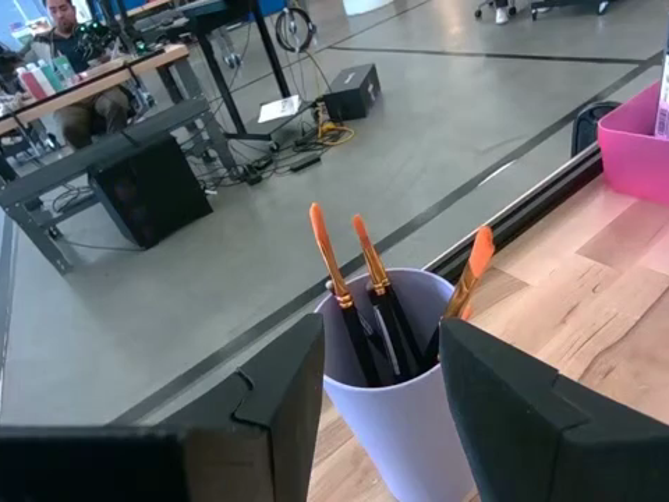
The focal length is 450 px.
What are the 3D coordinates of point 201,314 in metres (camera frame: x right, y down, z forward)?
(-0.559, 0.267, 1.903)

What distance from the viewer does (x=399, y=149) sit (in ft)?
8.411

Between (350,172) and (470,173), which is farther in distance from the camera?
(350,172)

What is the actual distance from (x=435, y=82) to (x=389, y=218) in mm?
1644

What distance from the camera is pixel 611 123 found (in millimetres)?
428

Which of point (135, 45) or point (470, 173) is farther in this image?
point (135, 45)

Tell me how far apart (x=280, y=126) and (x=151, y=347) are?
5.937ft

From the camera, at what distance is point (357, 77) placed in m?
3.170

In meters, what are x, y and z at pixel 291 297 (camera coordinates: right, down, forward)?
(-0.170, 0.187, 1.814)

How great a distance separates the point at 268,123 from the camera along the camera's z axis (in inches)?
125.31

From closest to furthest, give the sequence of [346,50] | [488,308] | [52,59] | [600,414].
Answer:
[600,414], [488,308], [52,59], [346,50]

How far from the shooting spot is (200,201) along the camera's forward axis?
8.396 feet

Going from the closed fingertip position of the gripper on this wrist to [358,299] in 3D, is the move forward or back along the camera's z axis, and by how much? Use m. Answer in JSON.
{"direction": "forward", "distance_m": 0.132}

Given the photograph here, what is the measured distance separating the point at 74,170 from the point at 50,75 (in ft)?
1.618

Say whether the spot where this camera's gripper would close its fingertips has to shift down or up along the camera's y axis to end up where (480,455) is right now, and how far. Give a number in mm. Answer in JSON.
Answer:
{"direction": "down", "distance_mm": 17}

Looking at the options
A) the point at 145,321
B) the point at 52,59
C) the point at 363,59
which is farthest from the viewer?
the point at 363,59

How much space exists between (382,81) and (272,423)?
149.41 inches

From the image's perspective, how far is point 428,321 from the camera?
24.0 centimetres

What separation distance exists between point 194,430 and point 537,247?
0.419 m

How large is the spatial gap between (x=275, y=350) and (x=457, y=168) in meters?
2.271

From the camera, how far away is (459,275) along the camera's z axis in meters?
0.403

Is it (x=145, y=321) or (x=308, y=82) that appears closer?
(x=145, y=321)

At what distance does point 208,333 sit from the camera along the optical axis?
5.877 feet

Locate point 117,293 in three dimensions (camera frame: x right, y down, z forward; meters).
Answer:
(-1.067, 0.210, 2.230)

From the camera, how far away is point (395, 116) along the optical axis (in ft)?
9.708

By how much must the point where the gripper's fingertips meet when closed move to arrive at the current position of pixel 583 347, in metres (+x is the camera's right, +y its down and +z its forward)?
(0.164, 0.048, 0.205)

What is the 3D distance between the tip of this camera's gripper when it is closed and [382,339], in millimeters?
137
